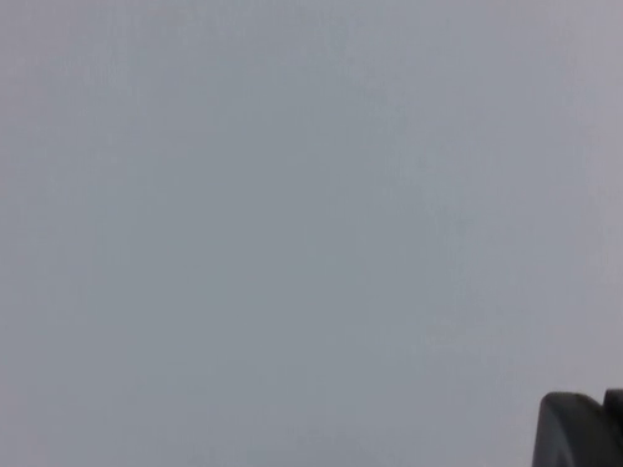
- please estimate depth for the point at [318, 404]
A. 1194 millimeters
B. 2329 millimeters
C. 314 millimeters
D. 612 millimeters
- D.
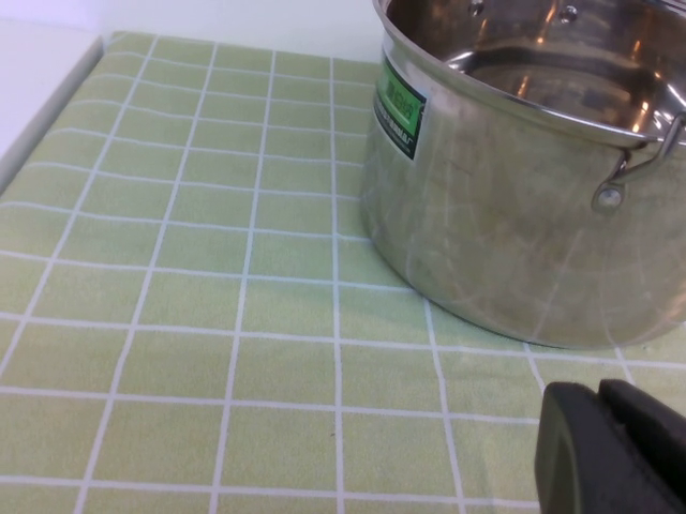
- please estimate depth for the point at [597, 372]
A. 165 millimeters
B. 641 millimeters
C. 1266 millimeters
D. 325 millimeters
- D.
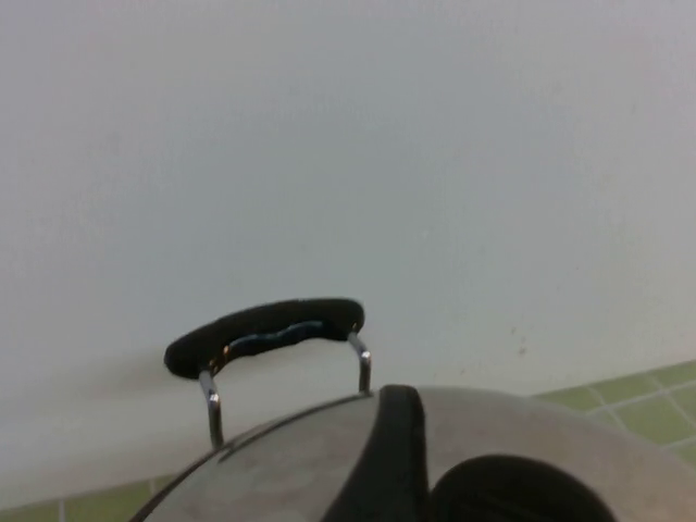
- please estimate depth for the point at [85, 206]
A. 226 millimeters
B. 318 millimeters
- B.
